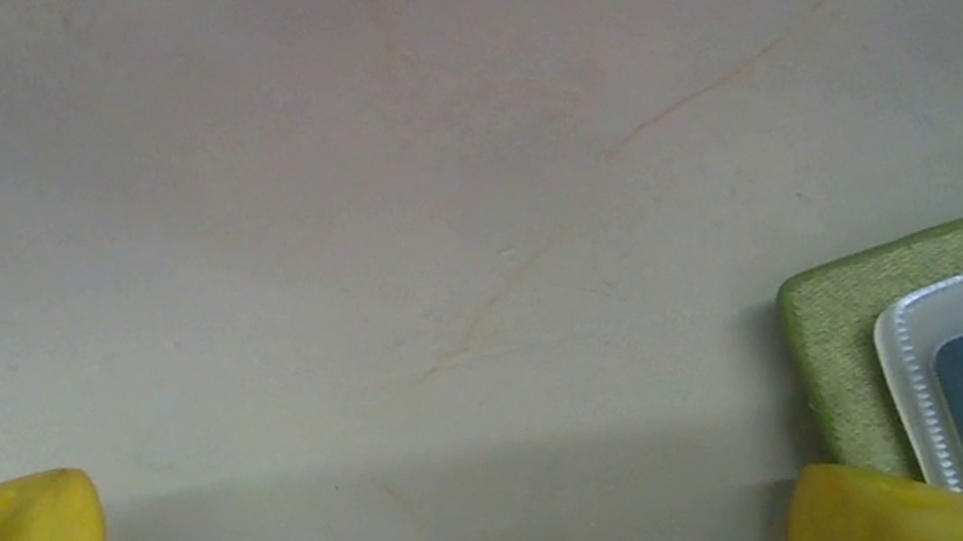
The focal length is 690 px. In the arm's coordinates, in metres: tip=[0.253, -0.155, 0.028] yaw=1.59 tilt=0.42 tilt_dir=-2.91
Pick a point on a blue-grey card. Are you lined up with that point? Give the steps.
Blue-grey card: at (962, 366)
Where the gripper would land: (450, 470)
Gap right in the picture ~ 0.070 m
Gap up in the picture ~ 0.017 m
Picture right, in the arm's axes = (cos(yaw), sin(yaw)) = (cos(1.59), sin(1.59)) = (-0.019, 1.000)
Picture up, in the arm's axes = (-sin(yaw), cos(yaw)) = (-1.000, -0.019)
Move = gap right * picture right + gap up * picture up = 0.070 * (-0.019, 1.000) + 0.017 * (-1.000, -0.019) = (-0.018, 0.070) m
Goal = tip + move = (0.253, -0.155) + (-0.018, 0.070) = (0.235, -0.085) m
Length of the move = sqrt((-0.018)**2 + 0.070**2) = 0.072 m
Lined up (within 0.02 m)? 0.072 >= 0.02, so no
